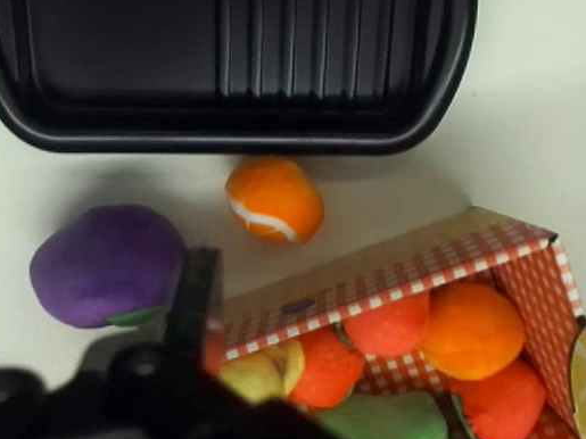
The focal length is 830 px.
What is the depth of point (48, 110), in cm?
44.9
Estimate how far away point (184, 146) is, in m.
0.446
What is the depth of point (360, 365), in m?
0.483
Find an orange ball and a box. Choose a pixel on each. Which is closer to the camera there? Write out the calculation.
Orange ball: pixel (473, 341), depth ≈ 46.4 cm
Box: pixel (484, 247), depth ≈ 41.1 cm
Compare the depths: 41.1 < 46.4
Answer: box
